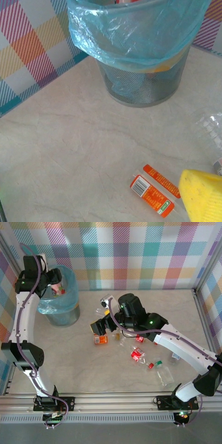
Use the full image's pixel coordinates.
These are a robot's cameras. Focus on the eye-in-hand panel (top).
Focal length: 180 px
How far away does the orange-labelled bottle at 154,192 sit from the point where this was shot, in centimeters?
around 31.6 centimeters
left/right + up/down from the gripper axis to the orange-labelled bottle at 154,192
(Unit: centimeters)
right: 11.9 centimeters; down: 19.4 centimeters
